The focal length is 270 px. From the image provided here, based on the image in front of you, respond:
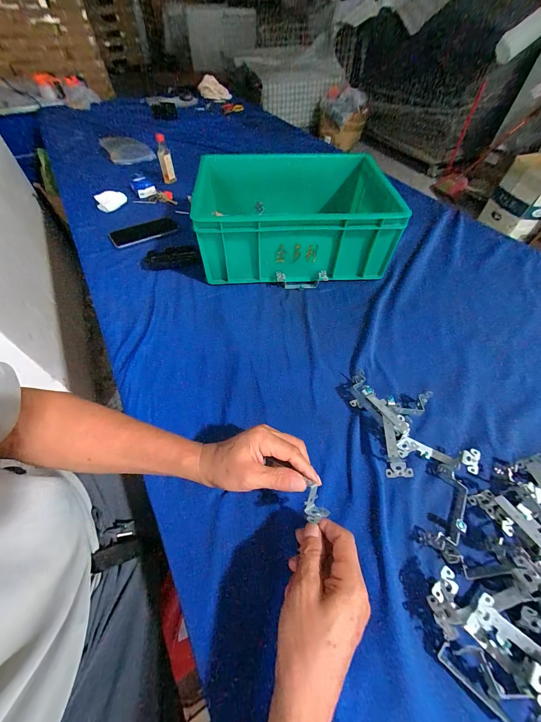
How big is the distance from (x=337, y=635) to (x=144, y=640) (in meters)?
0.271

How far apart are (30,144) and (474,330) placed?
1.809 meters

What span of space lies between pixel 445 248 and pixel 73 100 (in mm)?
1667

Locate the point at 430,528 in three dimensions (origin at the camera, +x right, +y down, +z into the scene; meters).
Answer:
(0.193, 0.202, 0.328)

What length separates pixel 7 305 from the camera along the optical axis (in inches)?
41.19

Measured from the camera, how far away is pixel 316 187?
70.5 cm

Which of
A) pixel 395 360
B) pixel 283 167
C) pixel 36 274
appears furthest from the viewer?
pixel 36 274

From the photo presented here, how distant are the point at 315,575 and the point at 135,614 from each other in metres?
0.266

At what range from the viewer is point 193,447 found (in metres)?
0.326

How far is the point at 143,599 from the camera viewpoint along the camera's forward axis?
356 mm

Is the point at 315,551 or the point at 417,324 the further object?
the point at 417,324

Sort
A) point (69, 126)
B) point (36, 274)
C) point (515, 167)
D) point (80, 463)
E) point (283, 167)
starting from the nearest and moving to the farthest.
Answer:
point (80, 463), point (283, 167), point (69, 126), point (36, 274), point (515, 167)

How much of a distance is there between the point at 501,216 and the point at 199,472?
90.43 inches

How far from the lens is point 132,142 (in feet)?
3.079

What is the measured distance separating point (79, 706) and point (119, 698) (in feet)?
0.123

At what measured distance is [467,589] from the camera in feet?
0.958

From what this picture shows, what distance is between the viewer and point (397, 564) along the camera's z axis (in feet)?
1.016

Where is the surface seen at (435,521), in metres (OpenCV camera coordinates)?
(0.201, 0.194, 0.330)

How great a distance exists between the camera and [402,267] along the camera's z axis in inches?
24.58

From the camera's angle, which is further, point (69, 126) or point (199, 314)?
point (69, 126)

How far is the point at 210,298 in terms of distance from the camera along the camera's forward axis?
565mm

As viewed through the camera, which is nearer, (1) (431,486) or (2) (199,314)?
(1) (431,486)

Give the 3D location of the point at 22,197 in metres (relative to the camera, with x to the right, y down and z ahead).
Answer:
(-1.044, -0.686, 1.145)
